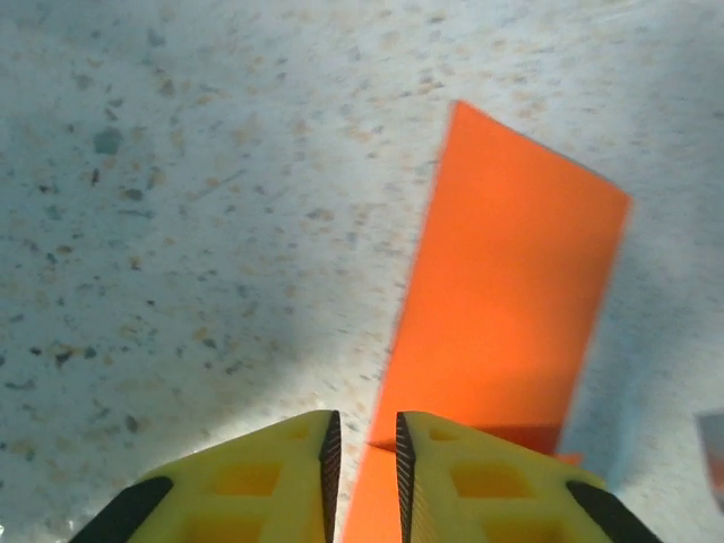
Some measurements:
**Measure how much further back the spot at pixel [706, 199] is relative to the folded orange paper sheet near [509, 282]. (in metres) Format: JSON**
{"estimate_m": 0.071}

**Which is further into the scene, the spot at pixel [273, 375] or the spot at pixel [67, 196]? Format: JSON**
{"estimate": "spot at pixel [273, 375]"}

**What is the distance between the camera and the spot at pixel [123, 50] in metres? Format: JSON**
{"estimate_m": 0.076}

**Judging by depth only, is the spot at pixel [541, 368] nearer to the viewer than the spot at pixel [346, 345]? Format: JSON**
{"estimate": false}

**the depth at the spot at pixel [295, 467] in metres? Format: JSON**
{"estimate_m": 0.068}

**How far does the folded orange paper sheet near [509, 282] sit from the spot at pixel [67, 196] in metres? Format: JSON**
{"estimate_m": 0.121}

